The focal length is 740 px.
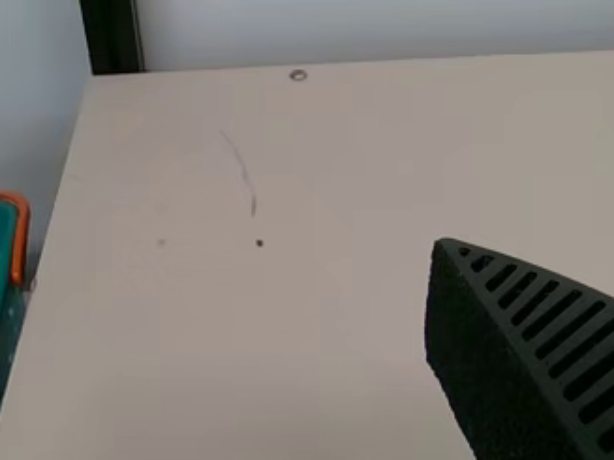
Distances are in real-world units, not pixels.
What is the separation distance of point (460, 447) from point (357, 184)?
198mm

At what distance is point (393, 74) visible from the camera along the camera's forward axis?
0.592 meters

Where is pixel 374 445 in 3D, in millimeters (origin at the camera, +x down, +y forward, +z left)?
(96, 328, -30)

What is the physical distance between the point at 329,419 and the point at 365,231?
5.39 inches

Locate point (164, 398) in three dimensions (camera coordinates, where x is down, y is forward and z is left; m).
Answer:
(0.081, 0.342, 0.068)

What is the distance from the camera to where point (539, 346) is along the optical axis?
9.7 cm

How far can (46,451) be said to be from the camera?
1.042 ft

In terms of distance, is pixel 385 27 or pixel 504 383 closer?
pixel 504 383

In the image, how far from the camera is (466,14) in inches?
25.49

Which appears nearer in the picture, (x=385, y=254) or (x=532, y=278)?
(x=532, y=278)

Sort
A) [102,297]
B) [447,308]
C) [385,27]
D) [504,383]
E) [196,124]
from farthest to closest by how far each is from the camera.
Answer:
1. [385,27]
2. [196,124]
3. [102,297]
4. [447,308]
5. [504,383]

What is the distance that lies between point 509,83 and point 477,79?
0.078 feet

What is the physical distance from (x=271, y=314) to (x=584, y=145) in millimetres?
268

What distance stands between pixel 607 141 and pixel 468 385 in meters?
0.457

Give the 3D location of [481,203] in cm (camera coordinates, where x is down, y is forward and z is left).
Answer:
(-1.6, 46.6, -10.7)

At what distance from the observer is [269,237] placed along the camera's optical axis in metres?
0.436

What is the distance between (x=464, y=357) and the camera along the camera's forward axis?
0.114 metres

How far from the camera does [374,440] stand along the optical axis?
0.330 m

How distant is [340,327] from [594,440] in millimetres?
301

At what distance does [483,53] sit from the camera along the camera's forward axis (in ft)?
2.202

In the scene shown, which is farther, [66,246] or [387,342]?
[66,246]

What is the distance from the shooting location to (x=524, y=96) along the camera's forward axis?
0.571 meters

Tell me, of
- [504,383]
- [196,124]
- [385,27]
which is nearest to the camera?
[504,383]
